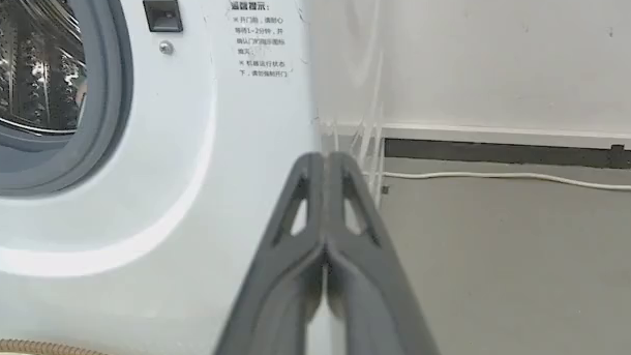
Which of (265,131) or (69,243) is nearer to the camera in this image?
(265,131)

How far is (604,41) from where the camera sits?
0.749m

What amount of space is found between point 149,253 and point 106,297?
0.095 meters

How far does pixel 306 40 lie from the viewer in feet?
0.920

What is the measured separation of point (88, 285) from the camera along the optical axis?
47.5cm

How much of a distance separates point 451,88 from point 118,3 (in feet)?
2.104

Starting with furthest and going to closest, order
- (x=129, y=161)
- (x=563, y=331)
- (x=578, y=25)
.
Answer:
(x=578, y=25) > (x=563, y=331) > (x=129, y=161)

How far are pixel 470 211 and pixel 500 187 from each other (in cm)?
8.3

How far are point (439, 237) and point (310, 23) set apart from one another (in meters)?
0.591

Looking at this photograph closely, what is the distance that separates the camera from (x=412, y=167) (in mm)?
936

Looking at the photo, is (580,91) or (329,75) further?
(580,91)

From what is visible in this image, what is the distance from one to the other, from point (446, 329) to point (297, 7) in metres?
0.533

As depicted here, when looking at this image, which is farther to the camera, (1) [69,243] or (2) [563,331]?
(2) [563,331]

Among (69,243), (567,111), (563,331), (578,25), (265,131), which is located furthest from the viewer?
(567,111)

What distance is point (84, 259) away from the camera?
471 millimetres

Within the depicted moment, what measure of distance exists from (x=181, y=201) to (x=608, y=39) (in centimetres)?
69.1

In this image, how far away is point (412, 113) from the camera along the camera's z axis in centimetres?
89.1

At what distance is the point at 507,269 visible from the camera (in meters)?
0.743

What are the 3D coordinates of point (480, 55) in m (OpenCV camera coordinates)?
(0.266, -0.199, 0.801)

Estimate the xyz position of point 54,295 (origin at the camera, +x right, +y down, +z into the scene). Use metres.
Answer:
(-0.256, 0.115, 0.500)

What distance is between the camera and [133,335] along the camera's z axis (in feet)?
1.676

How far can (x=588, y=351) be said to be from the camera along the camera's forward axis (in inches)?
24.90

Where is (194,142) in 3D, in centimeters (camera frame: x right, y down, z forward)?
(-8.7, -2.6, 36.3)
